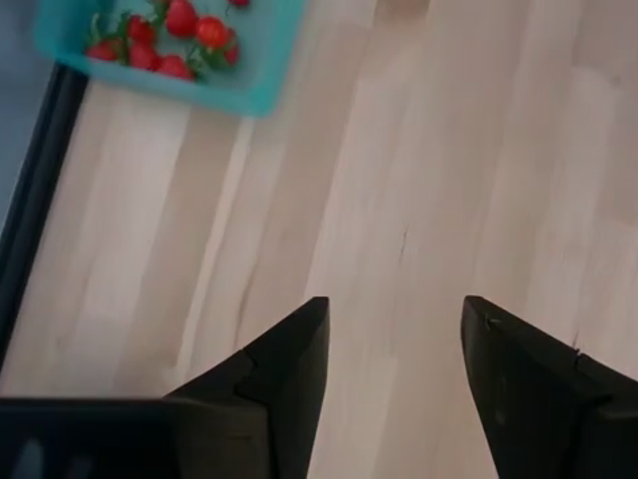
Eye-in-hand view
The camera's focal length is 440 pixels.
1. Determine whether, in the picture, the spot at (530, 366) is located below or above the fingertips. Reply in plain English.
In the picture, the spot at (530, 366) is below the fingertips.
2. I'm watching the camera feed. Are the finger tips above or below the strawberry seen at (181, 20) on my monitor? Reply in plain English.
The finger tips appear below the strawberry seen at (181, 20) in the photo.
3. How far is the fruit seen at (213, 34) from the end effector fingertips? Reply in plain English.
The gap between the jaw tips and the fruit seen at (213, 34) is about 329 mm.
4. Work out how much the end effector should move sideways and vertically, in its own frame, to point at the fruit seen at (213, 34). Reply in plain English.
The alignment correction needed for the fruit seen at (213, 34) in the gripper's own frame is 129 mm left and 95 mm up.
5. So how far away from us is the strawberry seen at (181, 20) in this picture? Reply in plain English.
In camera coordinates, the strawberry seen at (181, 20) has a depth of 372 mm.
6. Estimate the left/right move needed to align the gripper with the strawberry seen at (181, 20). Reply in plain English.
The side offset from the fingertips to the strawberry seen at (181, 20) works out to 165 mm left.
